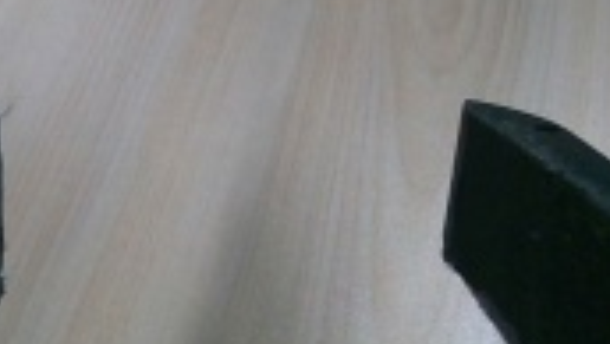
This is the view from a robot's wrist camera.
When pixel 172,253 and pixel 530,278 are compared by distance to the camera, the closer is pixel 530,278.
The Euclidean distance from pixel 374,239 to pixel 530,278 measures 3.6 inches.
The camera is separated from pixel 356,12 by 8.5 inches.
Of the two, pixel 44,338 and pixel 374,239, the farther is pixel 374,239.
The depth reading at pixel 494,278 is 4.0 inches.
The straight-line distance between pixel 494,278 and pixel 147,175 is 4.0 inches.
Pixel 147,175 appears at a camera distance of 7.1 inches.
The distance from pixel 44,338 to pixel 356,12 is 4.7 inches.
